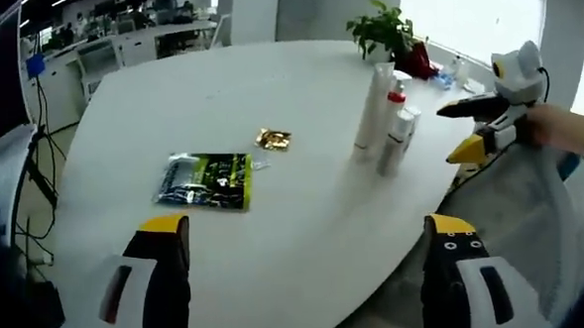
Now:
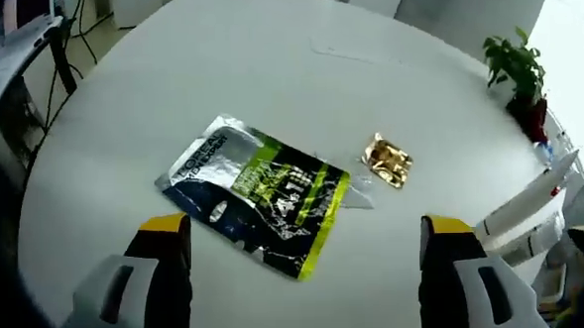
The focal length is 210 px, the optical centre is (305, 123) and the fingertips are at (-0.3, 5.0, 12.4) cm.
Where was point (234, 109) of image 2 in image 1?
[175, 146]
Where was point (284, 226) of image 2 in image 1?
[225, 189]
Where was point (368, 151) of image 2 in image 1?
[258, 139]
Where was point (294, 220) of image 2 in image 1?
[229, 185]
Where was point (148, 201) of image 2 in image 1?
[147, 213]
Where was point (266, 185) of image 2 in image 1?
[208, 175]
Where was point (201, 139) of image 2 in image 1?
[166, 170]
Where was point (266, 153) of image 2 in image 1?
[202, 162]
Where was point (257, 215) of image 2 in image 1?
[209, 190]
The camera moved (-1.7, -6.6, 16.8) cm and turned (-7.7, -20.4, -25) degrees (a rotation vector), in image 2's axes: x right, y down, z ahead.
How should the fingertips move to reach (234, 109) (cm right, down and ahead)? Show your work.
Same point in image 1: (175, 146)
Lens distortion: too large to triangulate
Depth by eye ~ 24.8 cm
Right of the camera ~ -8.8 cm
Down from the camera ~ -1.7 cm
From the fingertips = (right, down, depth) - fingertips = (-8.8, -1.7, 24.8) - (-0.3, 5.0, 12.4) = (-8.5, -6.7, 12.4) cm
Between the fingers? no
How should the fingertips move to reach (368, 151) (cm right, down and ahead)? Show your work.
Same point in image 1: (258, 139)
Lens distortion: small
With the camera's turn undone = (258, 139) rotated by (7.7, 20.4, 25) degrees = (335, 106)
Disparity in y = 106 - 151 = -45 px
Pixels from centre = 106 - 123 = -17 px
Depth = (focal length * move down - pixels from centre * move ahead) / disparity = (210 * (-6.6) - (-17) * 16.8) / (-45) = (-1386 - (-285.6)) / (-45) = -1100.4 / (-45) = 24.5 cm
Right of the camera ~ 7.5 cm
Down from the camera ~ 3.3 cm
From the fingertips = (right, down, depth) - fingertips = (7.5, 3.3, 24.5) - (-0.3, 5.0, 12.4) = (7.8, -1.7, 12.1) cm
Between the fingers? no
